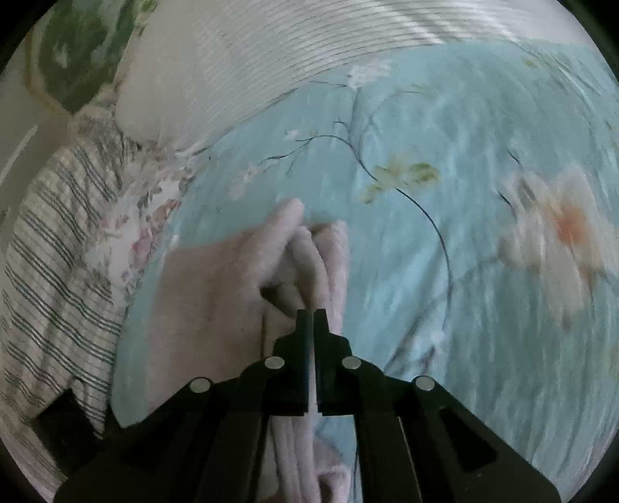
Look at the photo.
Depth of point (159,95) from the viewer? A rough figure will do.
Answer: approximately 344 mm
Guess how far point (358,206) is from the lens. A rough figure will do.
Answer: approximately 183 mm
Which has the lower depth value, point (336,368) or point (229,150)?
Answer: point (336,368)
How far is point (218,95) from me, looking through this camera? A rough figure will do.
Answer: approximately 347 mm
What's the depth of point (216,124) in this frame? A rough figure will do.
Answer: approximately 417 mm
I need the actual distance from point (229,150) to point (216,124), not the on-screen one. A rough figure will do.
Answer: approximately 102 mm
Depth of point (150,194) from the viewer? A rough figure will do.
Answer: approximately 475 mm
